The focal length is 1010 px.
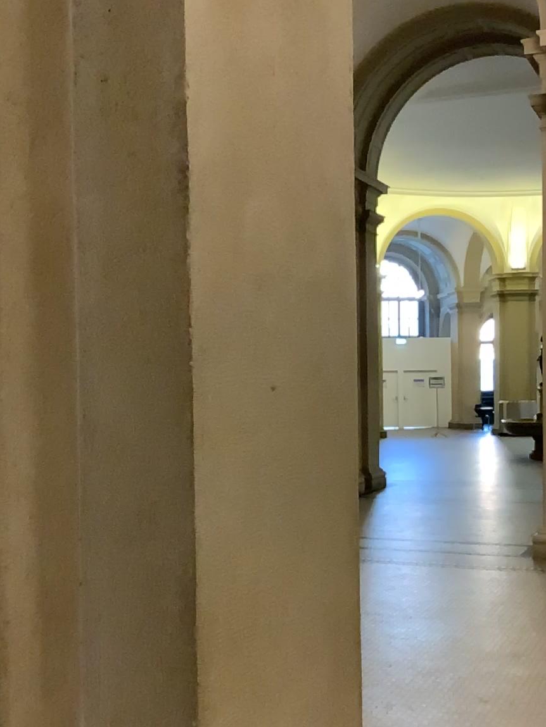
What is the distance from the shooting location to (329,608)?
1.84 m

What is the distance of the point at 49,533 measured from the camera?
1.39m

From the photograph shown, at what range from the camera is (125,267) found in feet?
4.58

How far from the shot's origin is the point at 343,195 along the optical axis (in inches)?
73.2

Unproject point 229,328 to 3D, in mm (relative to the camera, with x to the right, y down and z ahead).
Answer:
(-63, -50, 1482)

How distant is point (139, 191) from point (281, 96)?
0.38 meters

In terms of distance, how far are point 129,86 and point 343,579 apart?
3.20 ft

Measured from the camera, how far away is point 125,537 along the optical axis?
1393 millimetres

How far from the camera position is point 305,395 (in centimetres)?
172

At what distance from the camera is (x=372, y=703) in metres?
4.88

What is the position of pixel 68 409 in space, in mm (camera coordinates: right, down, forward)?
(-282, 64, 1417)

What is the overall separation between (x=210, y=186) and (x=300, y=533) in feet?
2.03

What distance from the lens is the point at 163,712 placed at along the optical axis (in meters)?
1.40

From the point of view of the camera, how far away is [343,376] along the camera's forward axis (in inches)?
73.3

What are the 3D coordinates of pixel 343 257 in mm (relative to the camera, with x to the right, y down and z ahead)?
(130, -195, 1862)
